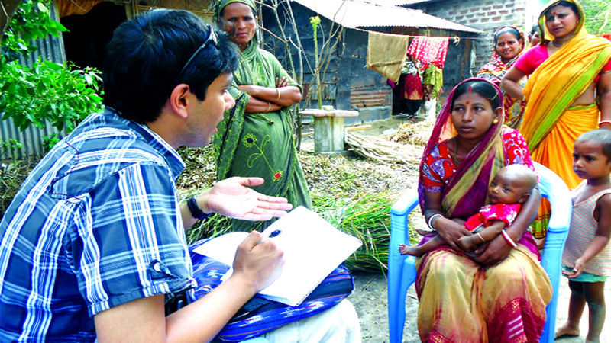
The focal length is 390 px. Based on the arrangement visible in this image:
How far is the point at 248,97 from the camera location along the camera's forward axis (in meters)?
2.47

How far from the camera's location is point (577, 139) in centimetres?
211

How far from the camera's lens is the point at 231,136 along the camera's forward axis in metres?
2.50

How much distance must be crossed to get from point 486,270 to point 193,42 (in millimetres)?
1530

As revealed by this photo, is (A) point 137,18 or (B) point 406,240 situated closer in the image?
(A) point 137,18

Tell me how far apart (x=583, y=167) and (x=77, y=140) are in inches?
91.8

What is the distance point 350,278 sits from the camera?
1.27 meters

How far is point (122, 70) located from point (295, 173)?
1881 millimetres

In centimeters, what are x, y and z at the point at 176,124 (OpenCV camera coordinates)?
(-37, -13, 110)

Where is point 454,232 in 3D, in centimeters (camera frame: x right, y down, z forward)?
(70, 29, 181)

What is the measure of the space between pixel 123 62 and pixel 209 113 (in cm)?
26

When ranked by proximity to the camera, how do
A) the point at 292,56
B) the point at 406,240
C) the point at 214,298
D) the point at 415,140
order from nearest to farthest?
1. the point at 214,298
2. the point at 406,240
3. the point at 415,140
4. the point at 292,56

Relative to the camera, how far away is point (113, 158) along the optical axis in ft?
2.90

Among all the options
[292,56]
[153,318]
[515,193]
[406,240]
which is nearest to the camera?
[153,318]

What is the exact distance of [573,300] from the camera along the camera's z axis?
217cm

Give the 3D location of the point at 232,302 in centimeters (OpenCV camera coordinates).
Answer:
(-20, 35, 103)

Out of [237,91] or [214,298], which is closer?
[214,298]

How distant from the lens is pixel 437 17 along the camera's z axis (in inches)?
490

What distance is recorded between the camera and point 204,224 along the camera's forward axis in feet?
10.4

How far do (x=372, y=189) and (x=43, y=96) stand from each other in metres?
3.70

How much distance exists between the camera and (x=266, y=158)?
2.58m

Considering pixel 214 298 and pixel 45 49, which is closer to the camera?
pixel 214 298

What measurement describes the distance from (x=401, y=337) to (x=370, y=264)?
960 millimetres
